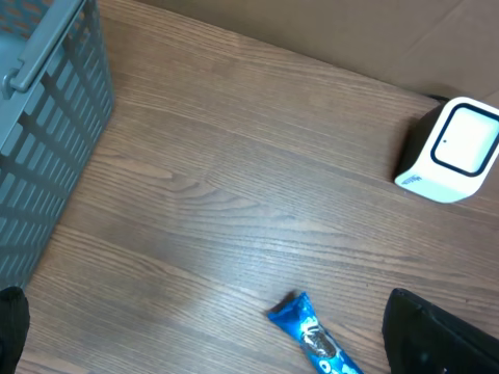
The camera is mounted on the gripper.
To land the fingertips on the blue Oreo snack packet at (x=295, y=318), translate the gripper 12.0 cm right, 26.6 cm down and 24.3 cm forward.
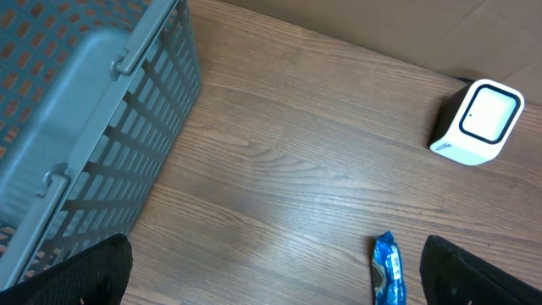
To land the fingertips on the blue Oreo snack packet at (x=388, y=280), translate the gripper 18.1 cm right, 29.4 cm down and 22.6 cm forward.
